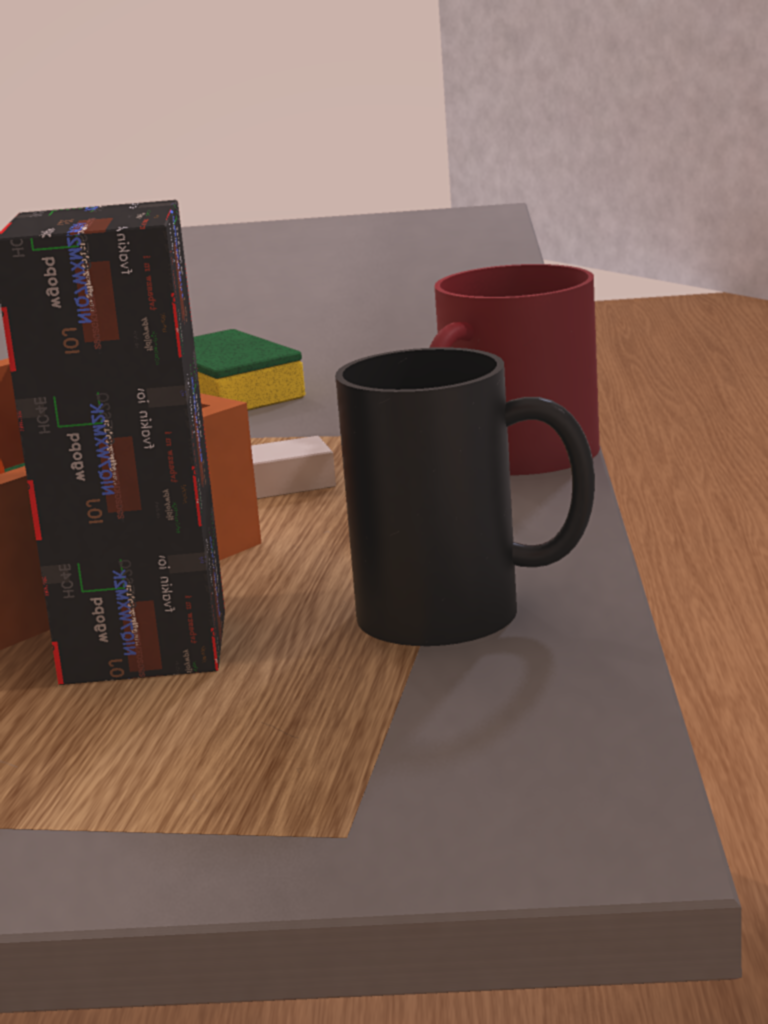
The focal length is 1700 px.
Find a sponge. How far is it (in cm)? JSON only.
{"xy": [248, 369], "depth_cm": 110.1}
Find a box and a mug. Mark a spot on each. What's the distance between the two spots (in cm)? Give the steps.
Box: at (113, 439), depth ≈ 68.6 cm
Mug: at (442, 493), depth ≈ 70.8 cm
Gap in the image plane ≈ 13.6 cm
Depth gap = 70.8 - 68.6 = 2.2 cm
Total distance = √(gap in the image plane² + depth gap²) = √(13.6² + 2.2²) = 13.8 cm
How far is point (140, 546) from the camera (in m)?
0.702
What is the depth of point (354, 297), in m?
1.419
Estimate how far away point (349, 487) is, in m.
0.731
